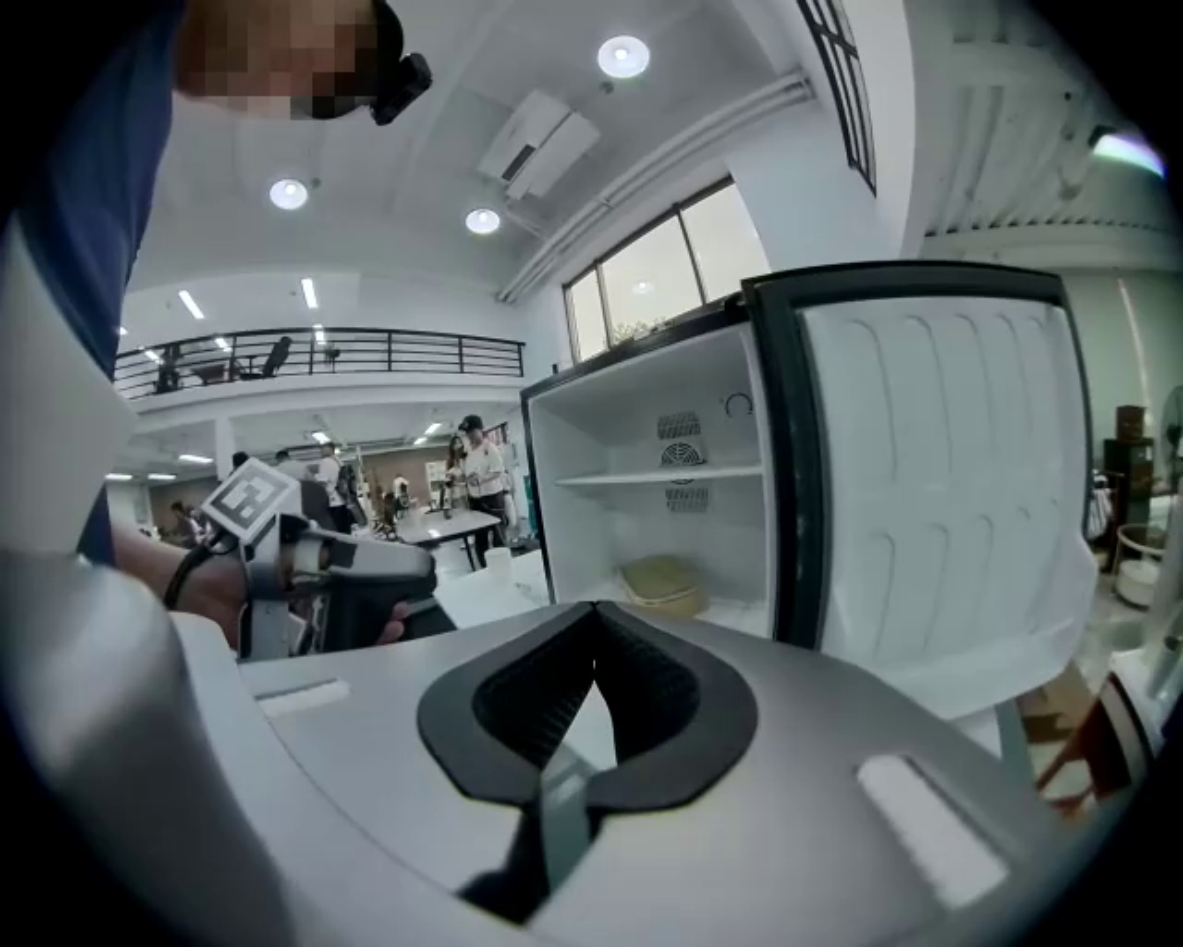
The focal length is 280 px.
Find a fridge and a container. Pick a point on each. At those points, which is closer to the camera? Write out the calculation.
Fridge: pixel (675, 435), depth ≈ 52.1 cm
Container: pixel (664, 585), depth ≈ 44.0 cm
Compare the depths: 44.0 < 52.1
Closer: container
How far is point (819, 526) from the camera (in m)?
0.184
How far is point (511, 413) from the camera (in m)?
5.623
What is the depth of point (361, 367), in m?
3.534
